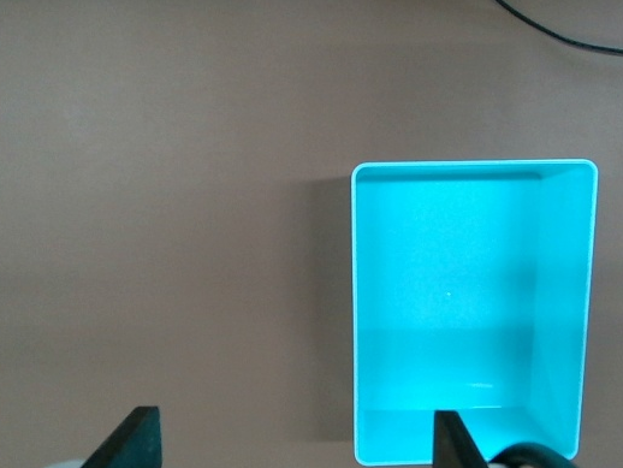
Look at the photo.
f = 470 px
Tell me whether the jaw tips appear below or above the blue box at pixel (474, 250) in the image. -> below
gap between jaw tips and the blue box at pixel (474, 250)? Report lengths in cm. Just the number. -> 44.2
